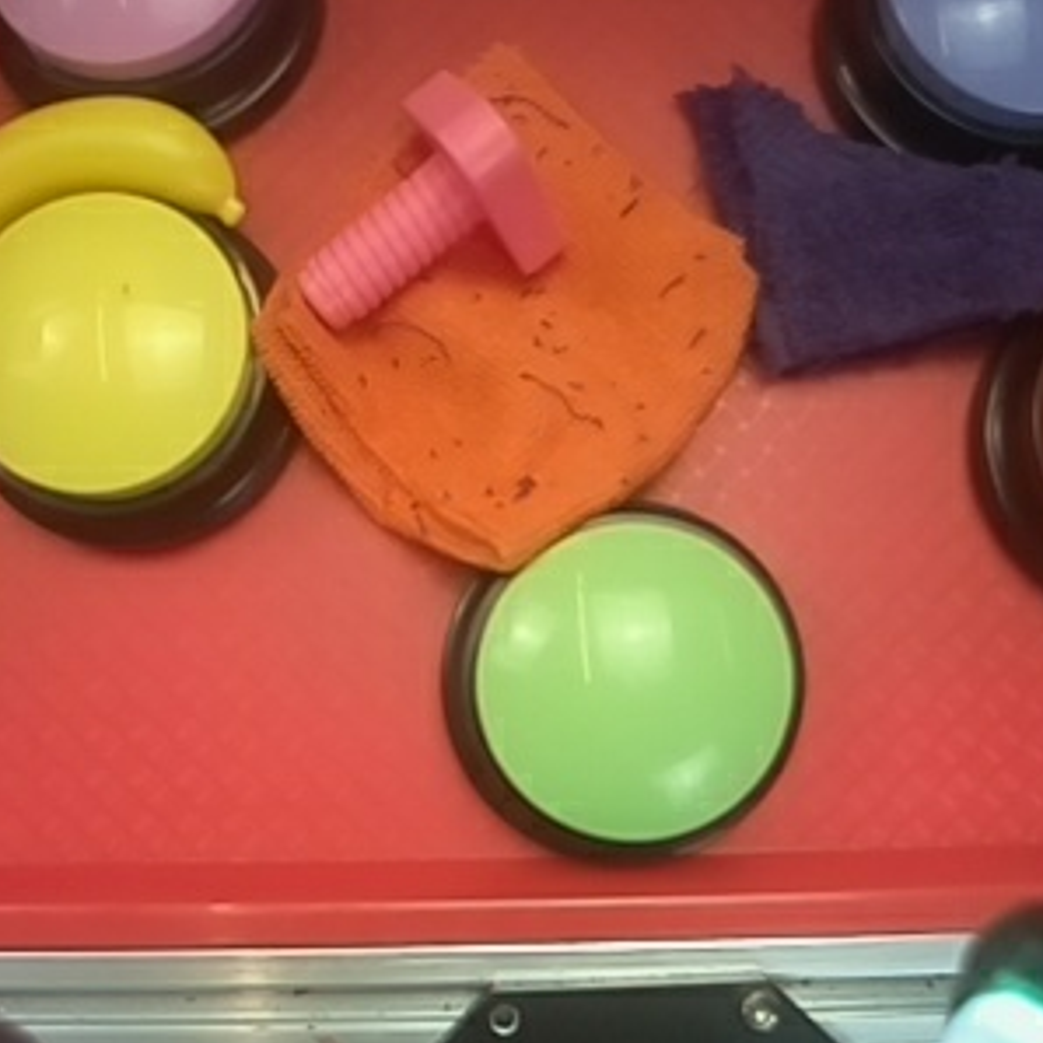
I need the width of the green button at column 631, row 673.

8.3 cm

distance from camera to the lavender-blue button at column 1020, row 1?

26.5 cm

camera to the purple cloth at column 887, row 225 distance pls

27.6 cm

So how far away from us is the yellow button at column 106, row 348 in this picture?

25.5 cm

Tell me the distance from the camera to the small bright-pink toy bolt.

25.8 cm

